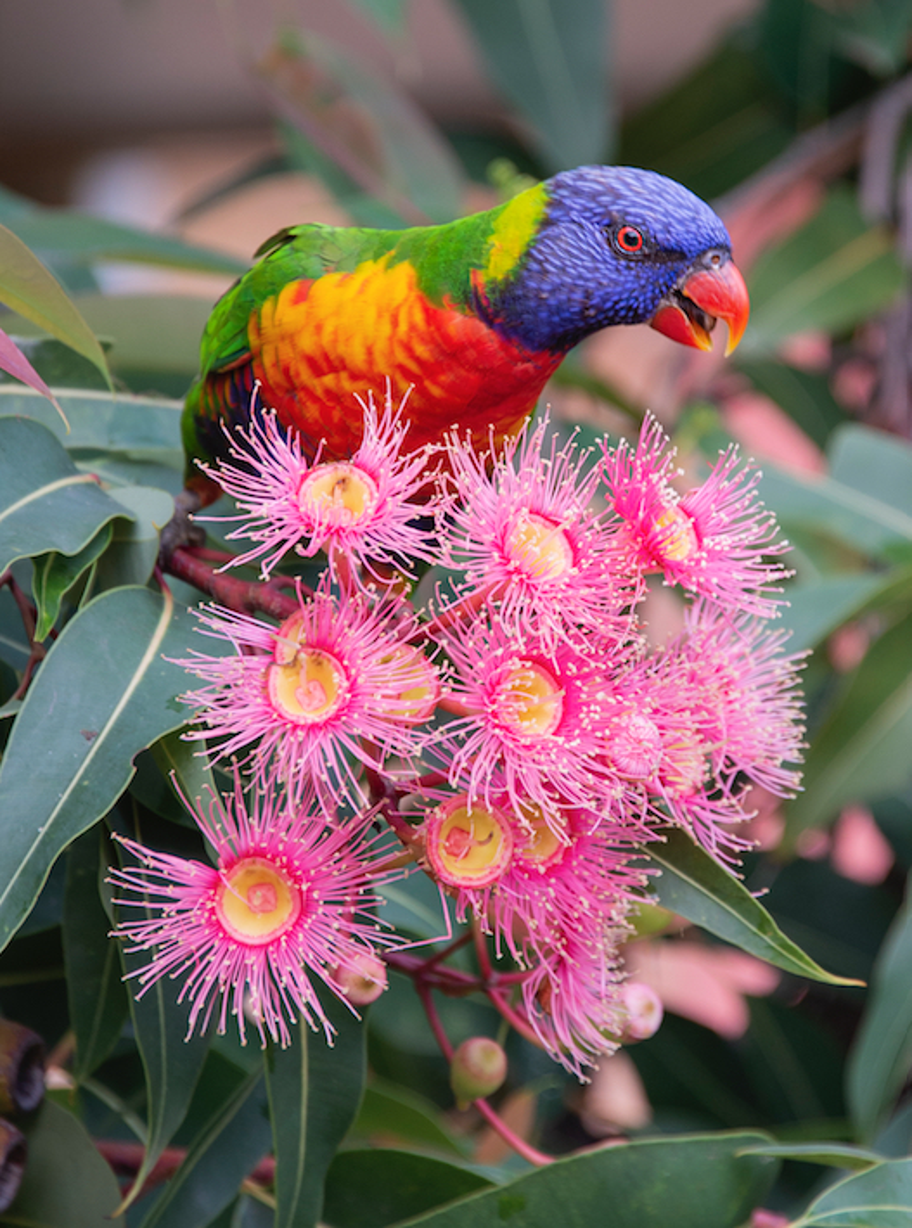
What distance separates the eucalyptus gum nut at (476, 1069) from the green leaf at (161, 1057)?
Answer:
73mm
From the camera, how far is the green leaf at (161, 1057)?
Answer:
342mm
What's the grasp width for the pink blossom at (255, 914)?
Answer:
53mm
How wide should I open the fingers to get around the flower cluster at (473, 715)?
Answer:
150mm
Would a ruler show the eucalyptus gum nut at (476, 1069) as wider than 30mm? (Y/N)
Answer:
N
